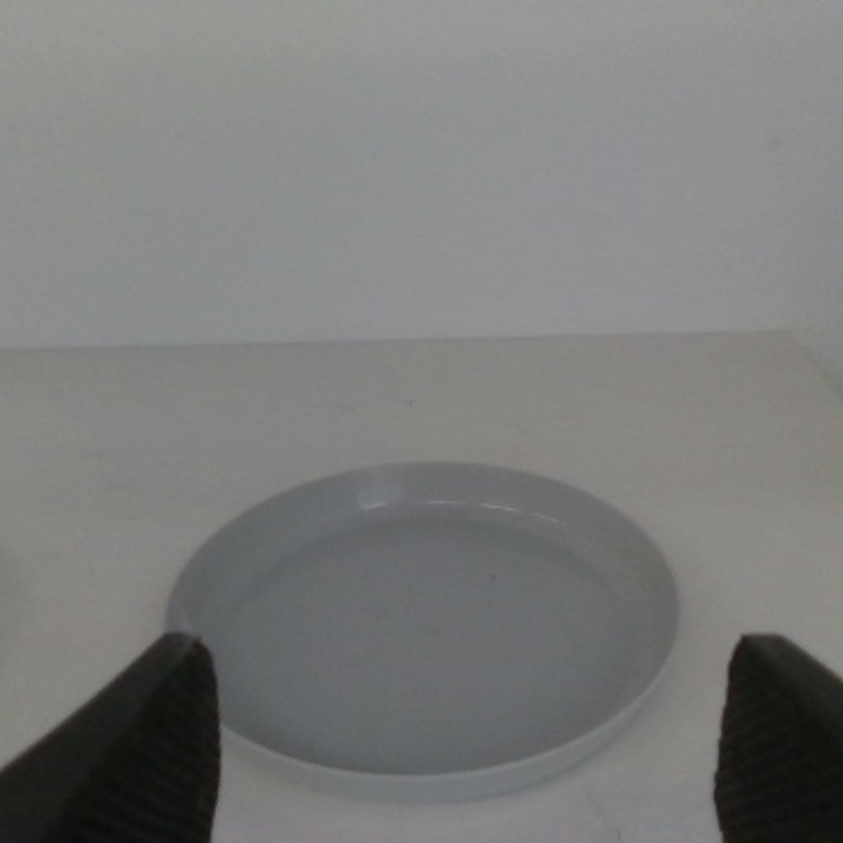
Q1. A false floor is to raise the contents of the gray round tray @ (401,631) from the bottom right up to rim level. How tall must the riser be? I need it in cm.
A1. 1.6 centimeters

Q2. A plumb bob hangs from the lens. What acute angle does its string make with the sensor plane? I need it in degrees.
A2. 26°

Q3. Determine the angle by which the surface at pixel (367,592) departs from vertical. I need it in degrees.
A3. 90°

